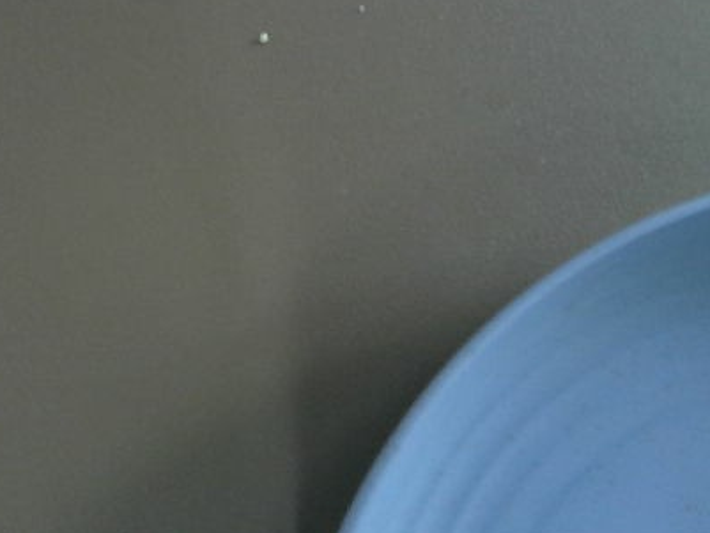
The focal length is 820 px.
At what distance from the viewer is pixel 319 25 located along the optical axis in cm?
17.1

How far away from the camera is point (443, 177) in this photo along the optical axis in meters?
0.18

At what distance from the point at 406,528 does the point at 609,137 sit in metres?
0.09

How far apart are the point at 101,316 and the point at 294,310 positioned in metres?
0.04

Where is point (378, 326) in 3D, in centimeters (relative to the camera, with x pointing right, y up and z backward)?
(0.5, -1.3, -17.5)

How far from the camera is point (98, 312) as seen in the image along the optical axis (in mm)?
163

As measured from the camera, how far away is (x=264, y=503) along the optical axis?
17.2 centimetres

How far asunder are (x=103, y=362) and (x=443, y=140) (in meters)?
0.08

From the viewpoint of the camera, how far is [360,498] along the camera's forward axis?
0.558 ft

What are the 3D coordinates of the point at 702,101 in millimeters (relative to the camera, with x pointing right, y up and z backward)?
(77, 37, -189)

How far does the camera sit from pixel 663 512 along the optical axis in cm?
18.7

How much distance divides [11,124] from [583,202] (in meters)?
0.12

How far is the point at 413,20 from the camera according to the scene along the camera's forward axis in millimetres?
175

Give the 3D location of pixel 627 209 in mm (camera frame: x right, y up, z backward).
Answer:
(60, 13, -186)

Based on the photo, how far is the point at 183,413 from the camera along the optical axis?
16.8 cm

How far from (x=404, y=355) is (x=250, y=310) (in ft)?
0.11

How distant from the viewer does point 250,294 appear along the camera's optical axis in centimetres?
17.0

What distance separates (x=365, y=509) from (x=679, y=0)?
0.13 meters
